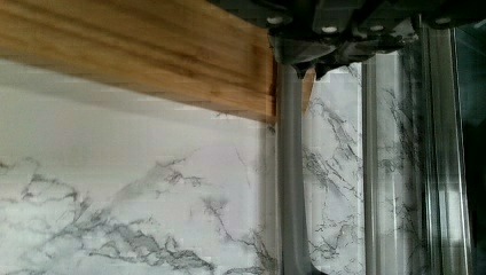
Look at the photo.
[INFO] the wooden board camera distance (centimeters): 21.3
